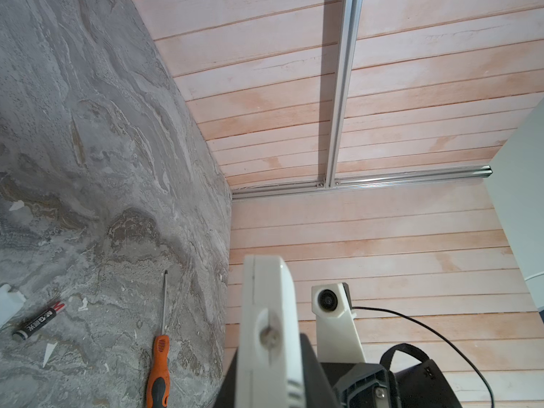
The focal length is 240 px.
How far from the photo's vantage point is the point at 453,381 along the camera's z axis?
66.3cm

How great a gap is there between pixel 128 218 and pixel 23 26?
215 millimetres

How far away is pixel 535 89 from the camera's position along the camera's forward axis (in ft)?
2.084

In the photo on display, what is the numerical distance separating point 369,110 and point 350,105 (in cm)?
6.0

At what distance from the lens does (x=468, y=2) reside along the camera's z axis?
475mm

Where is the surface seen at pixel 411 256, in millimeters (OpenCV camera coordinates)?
(469, 167, 812)

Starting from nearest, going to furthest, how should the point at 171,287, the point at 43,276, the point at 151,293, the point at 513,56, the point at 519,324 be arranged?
the point at 43,276
the point at 151,293
the point at 171,287
the point at 513,56
the point at 519,324

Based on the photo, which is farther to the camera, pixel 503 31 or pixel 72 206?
pixel 503 31

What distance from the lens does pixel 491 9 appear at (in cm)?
48.5

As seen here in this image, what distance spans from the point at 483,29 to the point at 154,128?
0.687 meters

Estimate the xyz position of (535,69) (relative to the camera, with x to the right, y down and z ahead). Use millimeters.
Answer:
(630, -299, 590)

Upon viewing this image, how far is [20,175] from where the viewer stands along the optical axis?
0.221 meters

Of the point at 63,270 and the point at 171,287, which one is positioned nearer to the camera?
the point at 63,270

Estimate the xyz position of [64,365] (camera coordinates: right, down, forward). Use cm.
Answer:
(-21.0, 15.2, 24.2)

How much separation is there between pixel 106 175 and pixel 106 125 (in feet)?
0.211

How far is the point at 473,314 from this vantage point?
2.368ft

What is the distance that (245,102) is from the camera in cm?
63.9

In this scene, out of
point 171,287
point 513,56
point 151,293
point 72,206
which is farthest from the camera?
point 513,56

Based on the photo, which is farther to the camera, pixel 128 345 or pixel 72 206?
pixel 128 345

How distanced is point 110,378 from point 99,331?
0.201 ft

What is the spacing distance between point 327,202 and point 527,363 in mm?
698

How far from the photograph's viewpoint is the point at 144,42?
43.8cm

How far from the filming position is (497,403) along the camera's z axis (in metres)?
0.631
